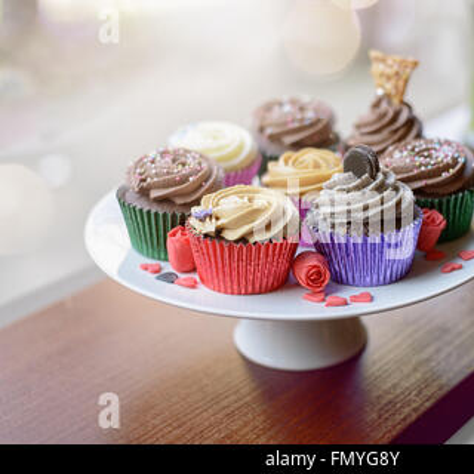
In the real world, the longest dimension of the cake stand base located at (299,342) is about 0.086 meters.
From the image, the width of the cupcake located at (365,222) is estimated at 0.068 meters.
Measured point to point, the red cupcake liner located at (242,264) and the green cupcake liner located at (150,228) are 0.070 meters apart.
